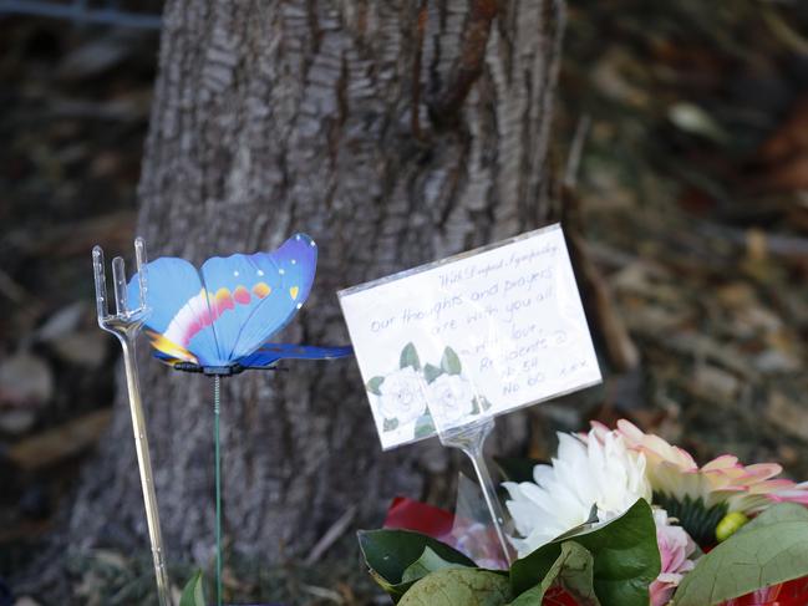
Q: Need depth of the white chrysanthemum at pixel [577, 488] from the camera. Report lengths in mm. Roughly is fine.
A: 664
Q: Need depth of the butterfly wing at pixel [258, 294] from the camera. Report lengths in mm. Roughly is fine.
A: 670
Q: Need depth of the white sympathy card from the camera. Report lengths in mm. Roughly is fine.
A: 694
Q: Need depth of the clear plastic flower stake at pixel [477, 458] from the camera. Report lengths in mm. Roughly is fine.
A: 701
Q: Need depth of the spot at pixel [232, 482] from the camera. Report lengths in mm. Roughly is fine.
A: 840
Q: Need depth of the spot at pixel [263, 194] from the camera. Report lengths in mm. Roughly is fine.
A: 795
